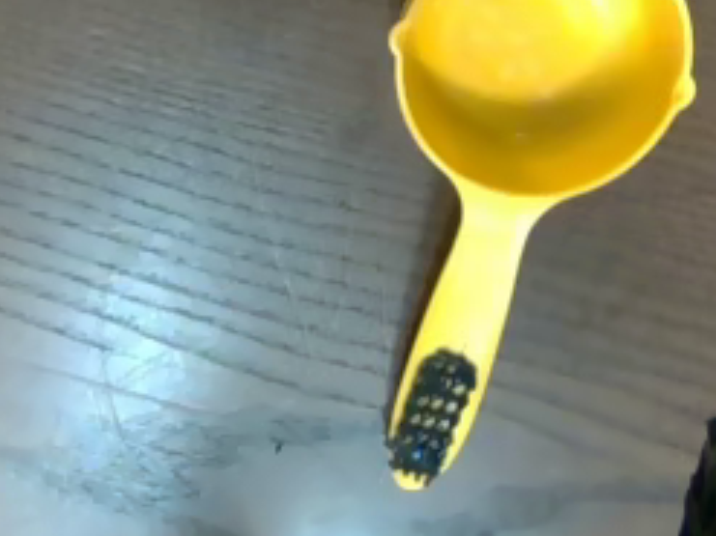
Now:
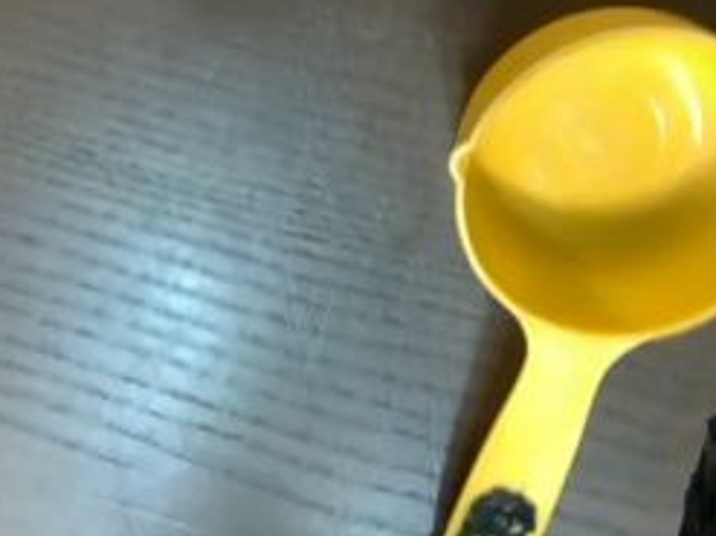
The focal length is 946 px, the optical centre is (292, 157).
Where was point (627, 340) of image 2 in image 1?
[548, 200]
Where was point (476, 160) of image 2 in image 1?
[412, 41]
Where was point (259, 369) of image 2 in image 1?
[228, 254]
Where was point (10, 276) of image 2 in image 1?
[3, 172]
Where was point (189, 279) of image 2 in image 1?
[165, 172]
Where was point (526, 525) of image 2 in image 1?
[468, 385]
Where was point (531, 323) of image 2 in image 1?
[464, 185]
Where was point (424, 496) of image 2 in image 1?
[377, 369]
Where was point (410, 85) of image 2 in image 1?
out of view
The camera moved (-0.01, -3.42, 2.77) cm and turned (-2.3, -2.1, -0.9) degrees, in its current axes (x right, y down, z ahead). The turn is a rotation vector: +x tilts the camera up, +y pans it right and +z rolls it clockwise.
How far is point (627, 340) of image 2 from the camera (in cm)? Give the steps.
Match in image 1: (548, 200)
Lens distortion: small
Corrected for the turn = (548, 200) rotated by (2.3, 2.1, 0.9) degrees = (585, 167)
Disparity in y = 167 - 340 = -173 px
Pixels from centre = 167 - 157 = 10 px
Depth = (focal length · move down - pixels from centre · move ahead) / disparity = (946 · (-3.42) - 10 · 2.77) / (-173) = (-3235.32 - 27.7) / (-173) = -3263.02 / (-173) = 18.9 cm
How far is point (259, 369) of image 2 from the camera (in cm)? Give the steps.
Match in image 1: (228, 254)
Lens distortion: small
Corrected for the turn = (228, 254) rotated by (2.3, 2.1, 0.9) degrees = (262, 215)
Disparity in y = 215 - 369 = -154 px
Pixels from centre = 215 - 157 = 58 px
Depth = (focal length · move down - pixels from centre · move ahead) / disparity = (946 · (-3.42) - 58 · 2.77) / (-154) = (-3235.32 - 160.66) / (-154) = -3395.98 / (-154) = 22.1 cm
